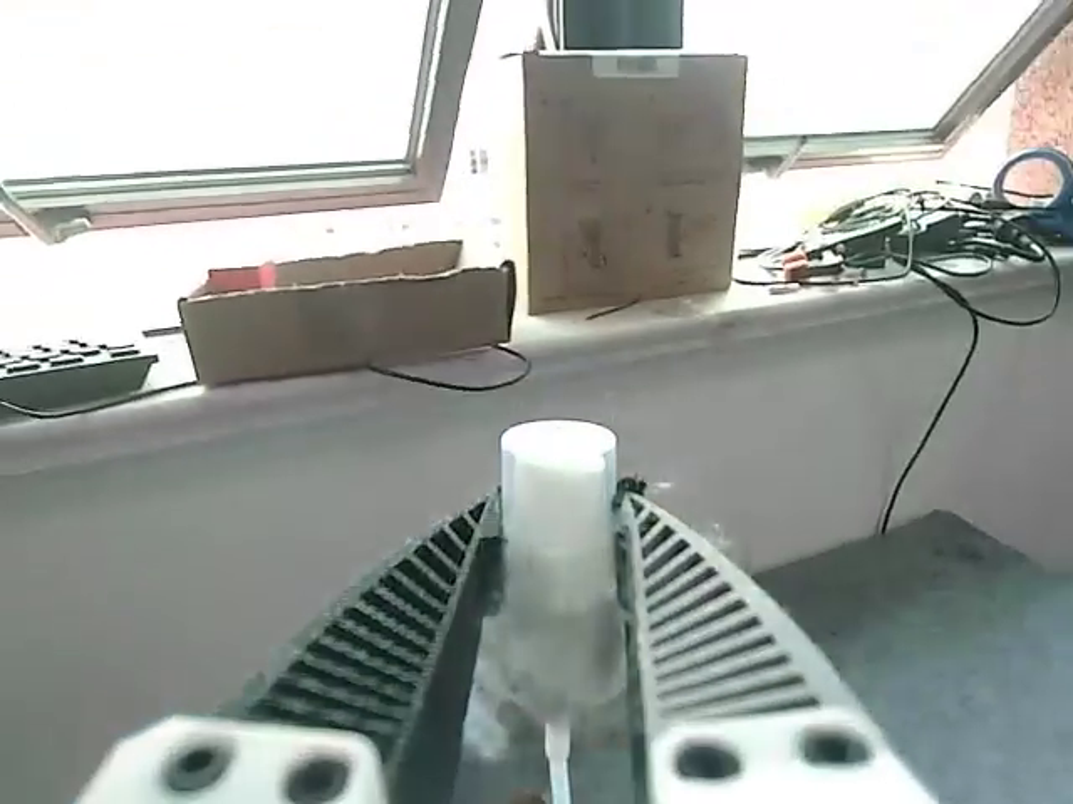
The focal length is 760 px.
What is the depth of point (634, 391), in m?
0.56
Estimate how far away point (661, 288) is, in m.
0.57
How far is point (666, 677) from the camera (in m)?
0.09
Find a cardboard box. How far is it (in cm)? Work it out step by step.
Pixel: (399, 305)
Endpoints: (185, 332), (513, 290)
Span in pixels = √((513 - 185)² + (332 - 290)²) = 331 px
Real span ≈ 17.5 cm
Depth = focal length × real span / span in pixels = 760 × 17.5 / 331 = 40.2 cm
